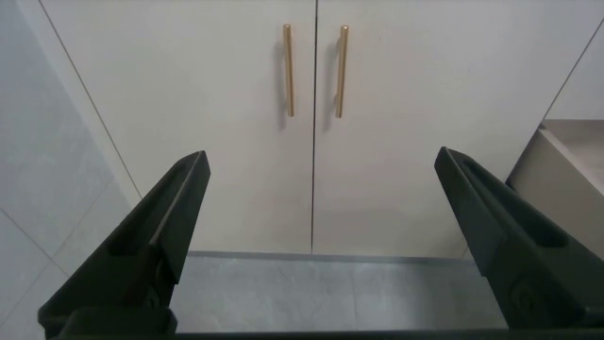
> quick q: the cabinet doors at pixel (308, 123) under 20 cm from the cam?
No.
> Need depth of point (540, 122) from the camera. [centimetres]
Roughly 46.7 cm.
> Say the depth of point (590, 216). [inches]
Approximately 15.7 in.
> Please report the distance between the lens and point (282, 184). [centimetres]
Estimated at 57.5 cm.
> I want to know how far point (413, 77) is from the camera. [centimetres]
It's roughly 42.4 cm from the lens.
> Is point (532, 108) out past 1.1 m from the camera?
No.
